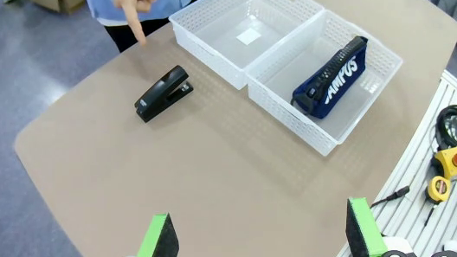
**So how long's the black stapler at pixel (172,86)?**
approx. 11.5 centimeters

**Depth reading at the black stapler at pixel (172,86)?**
approx. 56.5 centimeters

